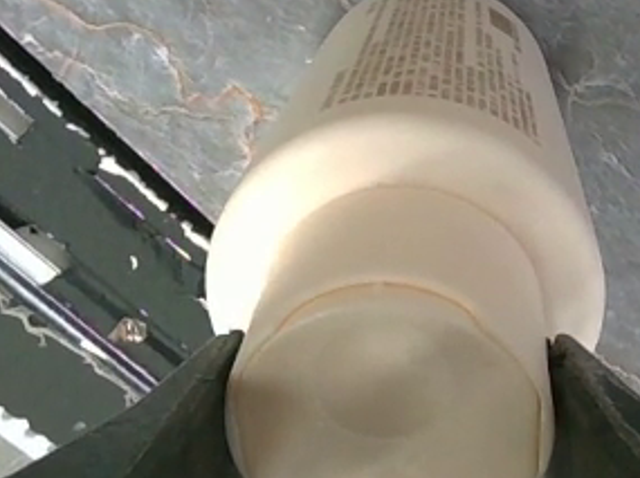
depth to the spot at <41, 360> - 32.7 centimeters
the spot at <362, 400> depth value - 12.5 centimeters
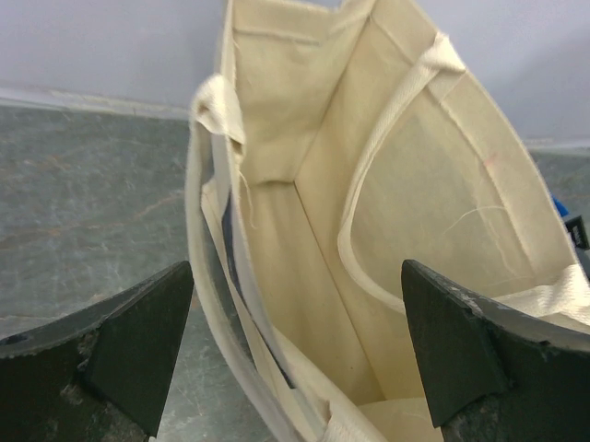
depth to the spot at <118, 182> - 46.0 centimeters
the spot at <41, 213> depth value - 42.2 centimeters
